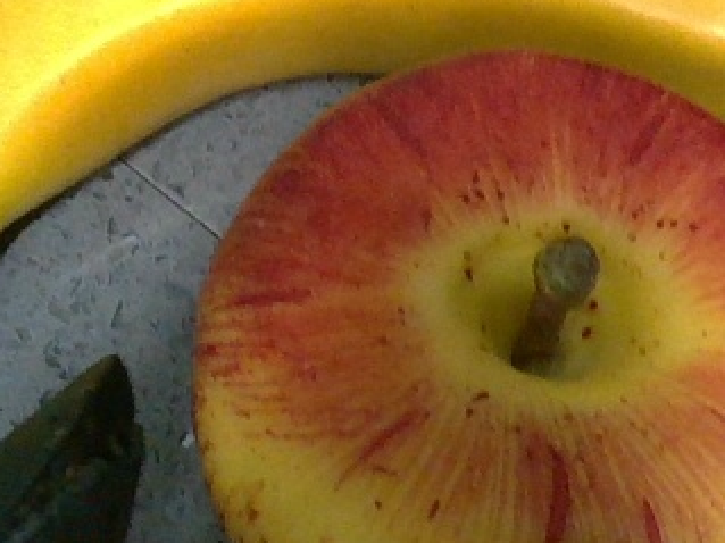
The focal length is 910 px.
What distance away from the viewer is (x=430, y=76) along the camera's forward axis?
0.308ft

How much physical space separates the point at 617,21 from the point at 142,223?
0.276 feet

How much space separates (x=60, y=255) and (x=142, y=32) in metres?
0.042

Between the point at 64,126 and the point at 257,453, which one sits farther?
the point at 64,126

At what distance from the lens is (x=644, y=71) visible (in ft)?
0.427

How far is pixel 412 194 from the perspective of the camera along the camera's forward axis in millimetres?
87

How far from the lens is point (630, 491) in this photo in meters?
0.075

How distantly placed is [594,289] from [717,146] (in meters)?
0.020

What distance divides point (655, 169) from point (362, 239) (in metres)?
0.030

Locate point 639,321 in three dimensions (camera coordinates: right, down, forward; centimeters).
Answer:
(2.6, 0.5, 8.4)

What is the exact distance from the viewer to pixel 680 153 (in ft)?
0.292

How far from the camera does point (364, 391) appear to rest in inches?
3.10

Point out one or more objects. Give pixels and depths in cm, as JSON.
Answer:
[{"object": "lone apple", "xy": [526, 371], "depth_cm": 8.5}]

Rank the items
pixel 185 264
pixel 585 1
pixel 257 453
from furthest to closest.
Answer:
1. pixel 185 264
2. pixel 585 1
3. pixel 257 453

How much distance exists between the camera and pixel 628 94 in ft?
0.303

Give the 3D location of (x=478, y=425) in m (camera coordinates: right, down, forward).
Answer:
(0.010, 0.013, 0.078)

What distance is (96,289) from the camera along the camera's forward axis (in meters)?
0.152

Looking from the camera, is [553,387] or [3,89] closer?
[553,387]
